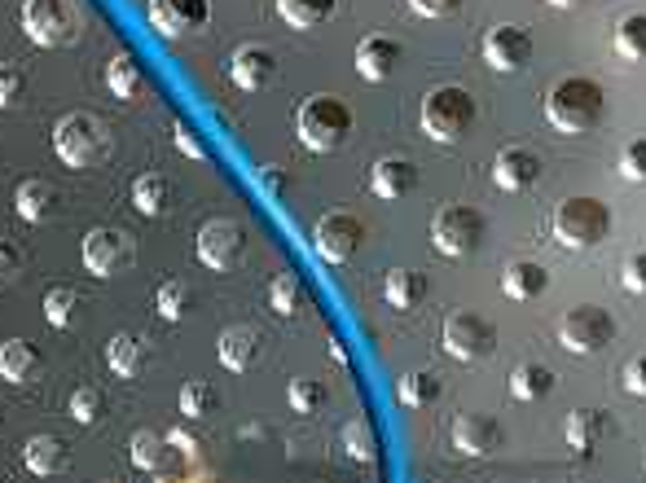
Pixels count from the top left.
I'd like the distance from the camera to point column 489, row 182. It's roughly 21.6 centimetres from the lens.
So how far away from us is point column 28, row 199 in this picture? Roughly 22.9 centimetres from the viewpoint.
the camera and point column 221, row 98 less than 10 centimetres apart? no
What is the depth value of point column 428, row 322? I'd say 22.7 centimetres.
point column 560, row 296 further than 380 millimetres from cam no
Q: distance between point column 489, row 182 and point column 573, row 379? ~4.0 centimetres
